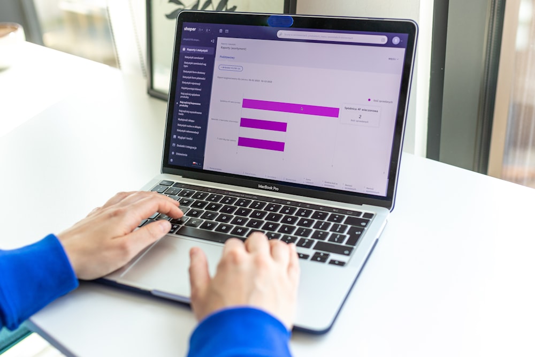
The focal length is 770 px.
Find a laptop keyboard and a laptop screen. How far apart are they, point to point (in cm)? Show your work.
Laptop keyboard: pixel (265, 219), depth ≈ 88.2 cm
Laptop screen: pixel (288, 105), depth ≈ 93.0 cm
Gap across the image ≈ 13.7 cm
Depth gap = 93.0 - 88.2 = 4.8 cm
Straight-line distance = √(gap across the image² + depth gap²) = √(13.7² + 4.8²) = 14.5 cm
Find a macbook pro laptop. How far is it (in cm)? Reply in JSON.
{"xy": [281, 147], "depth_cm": 93.6}
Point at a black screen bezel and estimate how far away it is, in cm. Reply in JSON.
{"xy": [318, 25], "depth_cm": 91.5}
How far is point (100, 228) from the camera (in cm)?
82.2
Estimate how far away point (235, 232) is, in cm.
86.2
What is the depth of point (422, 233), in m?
0.88
